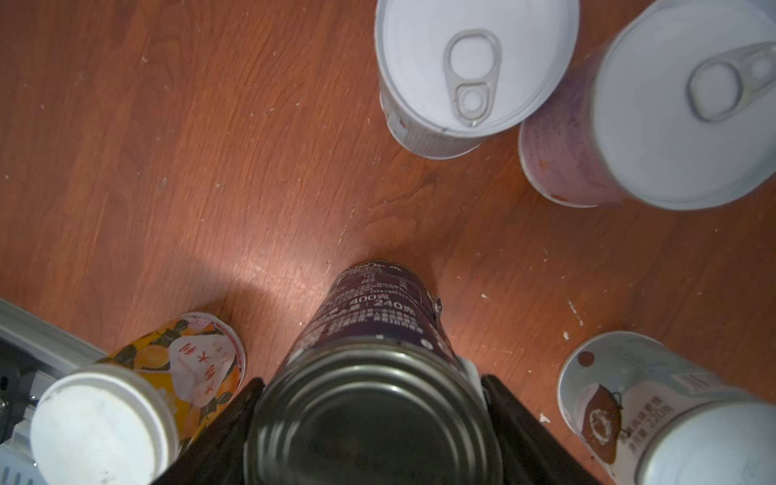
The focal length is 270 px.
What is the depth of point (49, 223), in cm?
19.5
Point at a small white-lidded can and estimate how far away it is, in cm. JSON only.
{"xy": [669, 428], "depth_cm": 11.3}
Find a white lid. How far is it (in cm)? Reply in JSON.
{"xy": [685, 162], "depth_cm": 10.3}
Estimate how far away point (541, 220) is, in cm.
16.7
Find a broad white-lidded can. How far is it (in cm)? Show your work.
Location: (473, 61)
Endpoints: (380, 79), (560, 79)
Size in pixels = 560 - 380 = 180 px
Real size ≈ 6.8 cm
Distance from the camera = focal length × real size / size in pixels = 270 × 6.8 / 180 = 10.2 cm
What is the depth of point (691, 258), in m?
0.163
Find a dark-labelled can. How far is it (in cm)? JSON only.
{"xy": [370, 408], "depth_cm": 7.2}
